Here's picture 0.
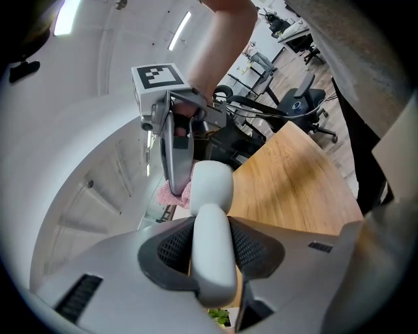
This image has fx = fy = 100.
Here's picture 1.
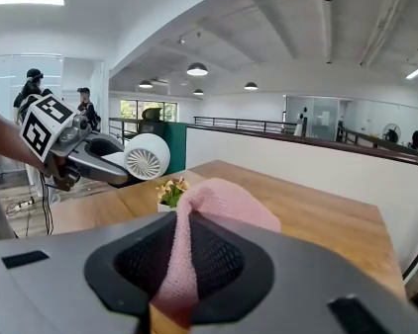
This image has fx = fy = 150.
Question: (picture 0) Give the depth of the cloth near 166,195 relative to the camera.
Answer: 0.12 metres

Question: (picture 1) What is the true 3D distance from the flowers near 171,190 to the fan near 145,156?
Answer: 0.24 metres

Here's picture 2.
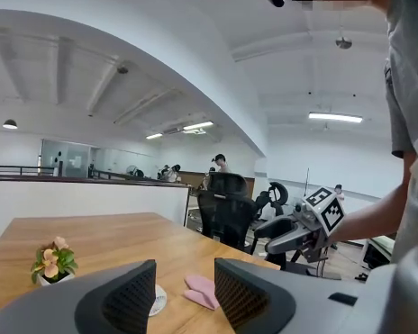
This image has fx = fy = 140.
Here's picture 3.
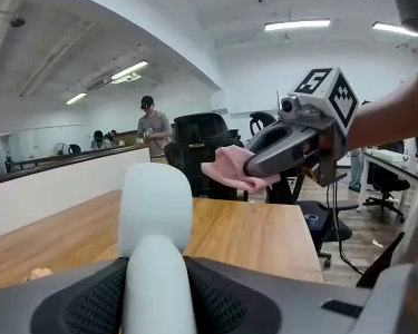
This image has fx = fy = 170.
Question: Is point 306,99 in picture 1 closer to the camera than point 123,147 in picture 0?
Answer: Nope

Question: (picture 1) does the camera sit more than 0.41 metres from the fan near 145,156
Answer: Nope

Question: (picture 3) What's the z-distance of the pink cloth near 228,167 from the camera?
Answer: 0.24 metres

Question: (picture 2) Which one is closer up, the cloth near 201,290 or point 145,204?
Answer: The cloth near 201,290

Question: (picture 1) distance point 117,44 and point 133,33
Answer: 0.92 metres

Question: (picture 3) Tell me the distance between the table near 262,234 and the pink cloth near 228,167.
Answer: 0.35 metres

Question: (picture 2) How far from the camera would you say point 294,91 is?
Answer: 2.97 metres

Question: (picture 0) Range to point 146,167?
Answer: 4.91 metres

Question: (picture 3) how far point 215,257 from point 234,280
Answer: 0.37 metres

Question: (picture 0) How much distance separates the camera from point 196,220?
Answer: 0.09 metres

